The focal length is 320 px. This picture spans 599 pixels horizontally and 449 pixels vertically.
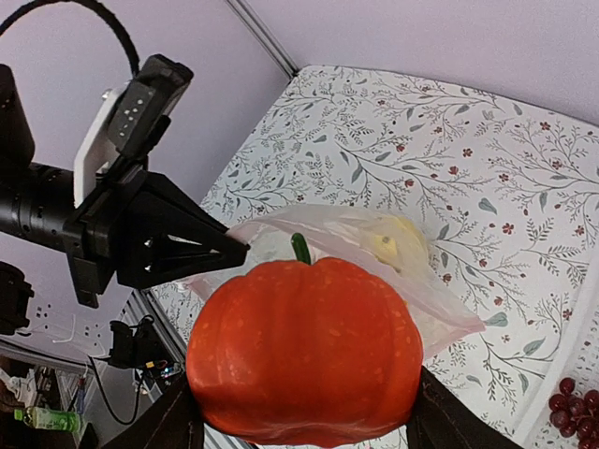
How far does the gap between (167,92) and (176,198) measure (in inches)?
2.94

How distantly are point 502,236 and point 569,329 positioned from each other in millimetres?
157

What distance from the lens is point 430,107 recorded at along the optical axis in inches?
20.51

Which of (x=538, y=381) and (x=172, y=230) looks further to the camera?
(x=538, y=381)

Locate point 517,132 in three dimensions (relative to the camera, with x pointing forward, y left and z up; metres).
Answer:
(0.412, -0.343, 0.143)

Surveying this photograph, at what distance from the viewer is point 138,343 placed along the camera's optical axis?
1.871 feet

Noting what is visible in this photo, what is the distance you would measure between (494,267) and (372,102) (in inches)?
15.58

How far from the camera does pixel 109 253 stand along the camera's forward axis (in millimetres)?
150

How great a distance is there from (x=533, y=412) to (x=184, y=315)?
62.8 cm

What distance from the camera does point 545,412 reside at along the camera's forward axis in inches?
9.83

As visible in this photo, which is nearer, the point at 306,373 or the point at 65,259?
the point at 306,373

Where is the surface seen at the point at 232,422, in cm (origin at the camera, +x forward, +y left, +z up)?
(7.1, 1.8, -5.2)

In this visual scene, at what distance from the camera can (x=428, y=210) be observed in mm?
446

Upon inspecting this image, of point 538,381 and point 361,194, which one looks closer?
point 538,381

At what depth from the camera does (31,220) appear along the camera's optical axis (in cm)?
15.5

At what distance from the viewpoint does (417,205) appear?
0.460 m

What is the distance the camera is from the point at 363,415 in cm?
6.9

